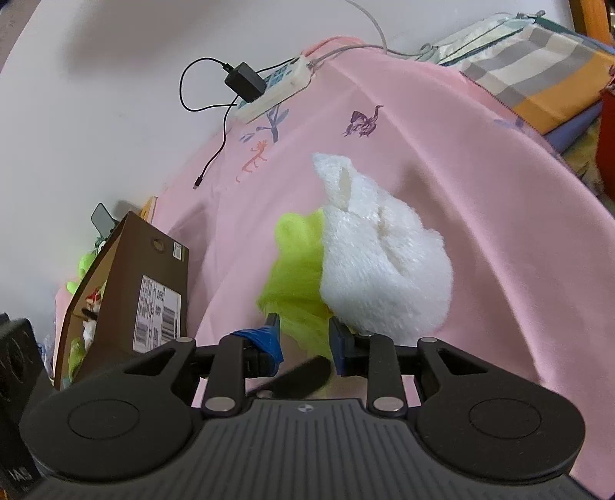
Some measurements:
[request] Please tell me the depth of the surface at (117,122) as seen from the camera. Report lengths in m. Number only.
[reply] 0.487
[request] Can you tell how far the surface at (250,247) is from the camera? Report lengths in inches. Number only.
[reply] 11.5
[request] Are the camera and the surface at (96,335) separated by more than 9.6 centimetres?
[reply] yes
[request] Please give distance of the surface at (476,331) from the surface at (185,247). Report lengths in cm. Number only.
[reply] 37.8
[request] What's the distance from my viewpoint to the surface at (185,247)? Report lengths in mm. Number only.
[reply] 393
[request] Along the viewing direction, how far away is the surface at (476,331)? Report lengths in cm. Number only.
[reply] 13.5
